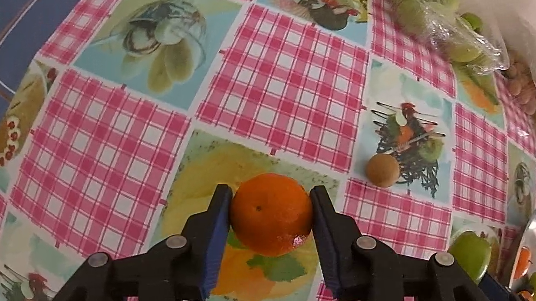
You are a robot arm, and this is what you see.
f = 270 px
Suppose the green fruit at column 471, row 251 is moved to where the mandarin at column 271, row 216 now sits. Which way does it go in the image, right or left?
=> left
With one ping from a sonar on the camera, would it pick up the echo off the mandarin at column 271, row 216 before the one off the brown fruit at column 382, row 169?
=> yes
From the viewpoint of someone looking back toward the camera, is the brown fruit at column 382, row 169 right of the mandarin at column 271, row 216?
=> no
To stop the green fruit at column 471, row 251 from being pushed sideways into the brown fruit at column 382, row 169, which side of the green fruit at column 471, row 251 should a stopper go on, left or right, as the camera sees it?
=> left
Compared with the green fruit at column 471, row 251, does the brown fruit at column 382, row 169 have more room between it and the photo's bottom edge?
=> yes
